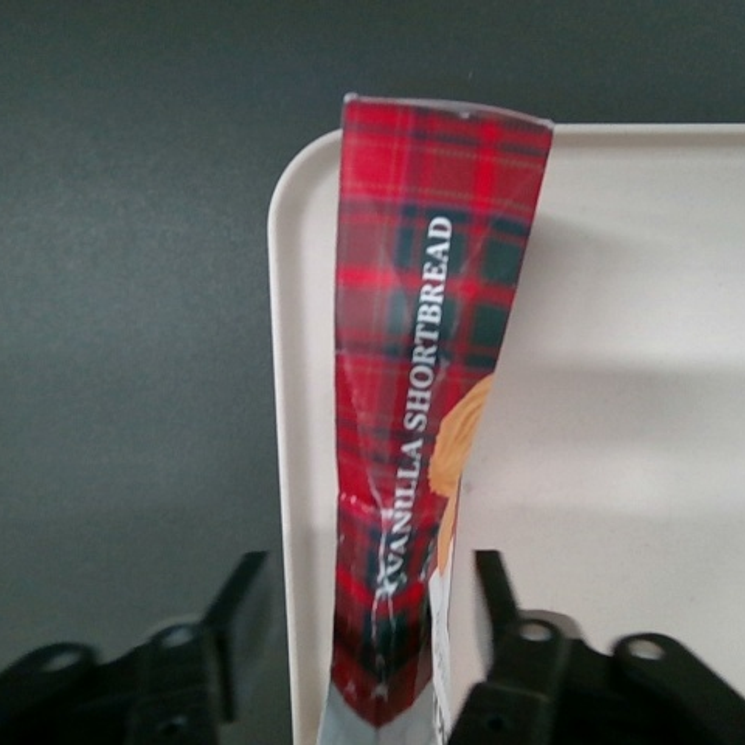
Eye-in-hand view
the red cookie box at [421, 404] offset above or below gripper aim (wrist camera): Up: 5 centimetres.
